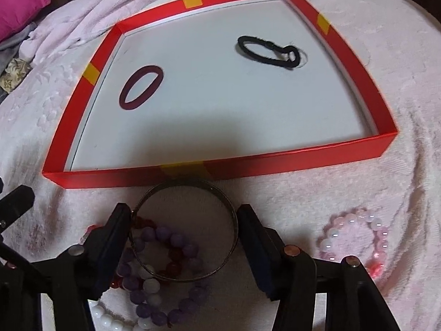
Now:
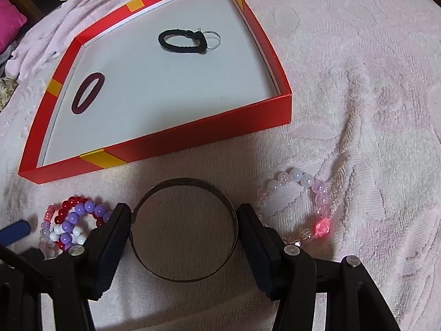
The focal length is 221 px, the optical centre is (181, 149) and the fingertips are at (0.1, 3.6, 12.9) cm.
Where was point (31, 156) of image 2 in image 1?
[59, 153]
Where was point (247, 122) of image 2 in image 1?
[352, 153]
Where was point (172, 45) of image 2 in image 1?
[254, 53]
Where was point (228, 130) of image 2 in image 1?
[336, 159]
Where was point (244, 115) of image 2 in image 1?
[352, 147]
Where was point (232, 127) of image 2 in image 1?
[338, 157]
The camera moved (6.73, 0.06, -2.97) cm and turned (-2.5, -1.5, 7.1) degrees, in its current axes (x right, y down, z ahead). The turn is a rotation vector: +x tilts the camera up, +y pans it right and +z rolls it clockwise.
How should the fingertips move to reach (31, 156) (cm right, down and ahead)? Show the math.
Same point in image 1: (59, 153)
Lens distortion: too large to triangulate
Depth by eye: about 21.4 cm
Right of the camera: about -17.5 cm
Down from the camera: about 0.8 cm
From the fingertips = (right, down, depth) - fingertips = (-17.5, 0.8, 21.4) - (0.1, 3.6, 12.9) = (-17.6, -2.8, 8.5) cm
Between the fingers? no
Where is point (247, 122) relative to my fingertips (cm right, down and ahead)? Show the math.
Same point in image 1: (352, 153)
Lens distortion: too large to triangulate
Depth by eye: about 12.8 cm
Right of the camera: about 4.0 cm
Down from the camera: about -1.6 cm
From the fingertips = (right, down, depth) - fingertips = (4.0, -1.6, 12.8) - (0.1, 3.6, 12.9) = (3.9, -5.2, -0.1) cm
Between the fingers? no
